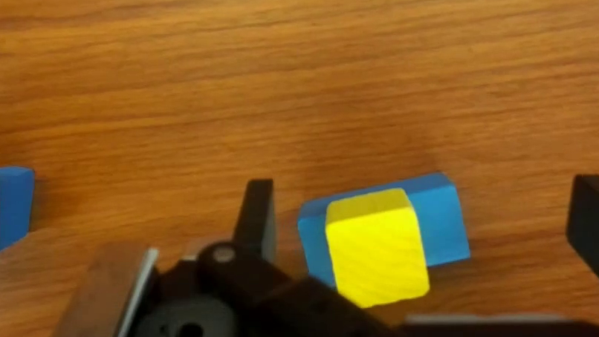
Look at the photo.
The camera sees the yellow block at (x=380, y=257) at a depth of 6.9 inches.
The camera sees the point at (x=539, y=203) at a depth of 8.8 inches.
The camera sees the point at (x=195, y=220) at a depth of 9.4 inches.
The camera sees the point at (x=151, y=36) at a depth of 8.9 inches.
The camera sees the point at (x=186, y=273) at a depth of 4.6 inches.
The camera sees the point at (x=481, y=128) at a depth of 8.7 inches.
